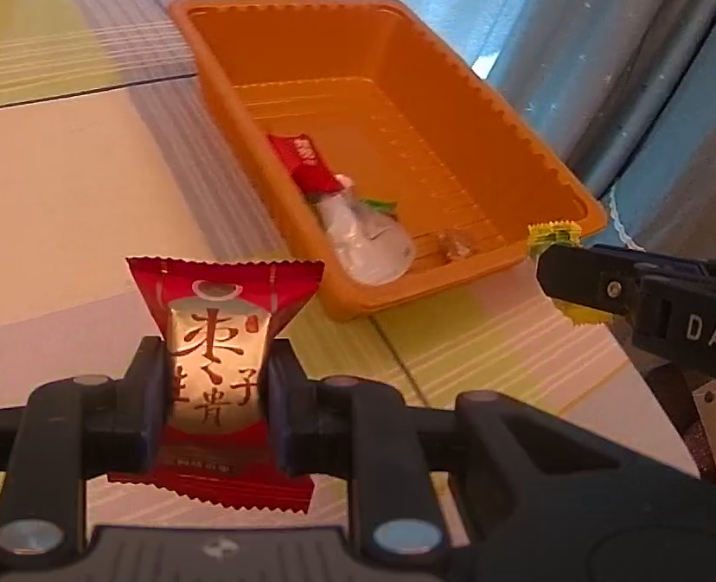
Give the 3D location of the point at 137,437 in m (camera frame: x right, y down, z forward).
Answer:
(-0.033, 0.024, 0.095)

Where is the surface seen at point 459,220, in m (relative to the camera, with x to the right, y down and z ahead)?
(0.074, -0.049, 0.461)

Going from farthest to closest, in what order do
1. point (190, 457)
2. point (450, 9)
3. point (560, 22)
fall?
point (560, 22)
point (450, 9)
point (190, 457)

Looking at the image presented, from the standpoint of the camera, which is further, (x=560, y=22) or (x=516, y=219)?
(x=560, y=22)

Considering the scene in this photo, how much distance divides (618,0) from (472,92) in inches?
33.51

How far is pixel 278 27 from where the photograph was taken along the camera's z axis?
1.505 ft

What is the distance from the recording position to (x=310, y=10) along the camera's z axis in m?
0.467

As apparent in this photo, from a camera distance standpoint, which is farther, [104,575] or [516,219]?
[516,219]

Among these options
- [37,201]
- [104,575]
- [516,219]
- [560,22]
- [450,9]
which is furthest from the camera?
[560,22]

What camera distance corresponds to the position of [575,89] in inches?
48.67

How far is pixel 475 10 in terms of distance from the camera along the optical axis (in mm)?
996

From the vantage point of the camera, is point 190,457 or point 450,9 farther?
point 450,9

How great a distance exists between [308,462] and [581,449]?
0.045 metres

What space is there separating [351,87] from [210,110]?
13.8 centimetres

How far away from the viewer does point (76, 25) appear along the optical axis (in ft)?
1.496

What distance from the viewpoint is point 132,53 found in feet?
1.494

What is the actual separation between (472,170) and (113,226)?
26.3 cm

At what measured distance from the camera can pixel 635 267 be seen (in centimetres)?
18.6

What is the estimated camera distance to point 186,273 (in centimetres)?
15.6

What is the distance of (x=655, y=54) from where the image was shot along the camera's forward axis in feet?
3.800

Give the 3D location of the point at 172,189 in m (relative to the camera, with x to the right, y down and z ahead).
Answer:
(-0.115, -0.063, 0.389)

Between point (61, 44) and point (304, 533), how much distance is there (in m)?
0.481

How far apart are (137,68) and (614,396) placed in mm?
416
